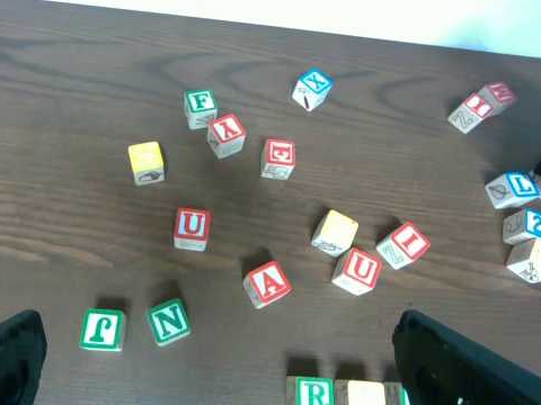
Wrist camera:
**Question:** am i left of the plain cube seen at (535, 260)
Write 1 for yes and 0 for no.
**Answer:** 1

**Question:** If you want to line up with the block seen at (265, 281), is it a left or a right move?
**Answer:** right

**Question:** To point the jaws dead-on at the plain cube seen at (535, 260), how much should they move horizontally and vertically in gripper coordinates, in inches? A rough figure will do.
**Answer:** 12 to the right, 5 down

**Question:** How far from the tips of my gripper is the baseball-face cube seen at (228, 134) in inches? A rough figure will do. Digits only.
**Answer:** 12

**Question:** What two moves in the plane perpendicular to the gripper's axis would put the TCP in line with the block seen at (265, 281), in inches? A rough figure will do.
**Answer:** 2 to the right, 5 down

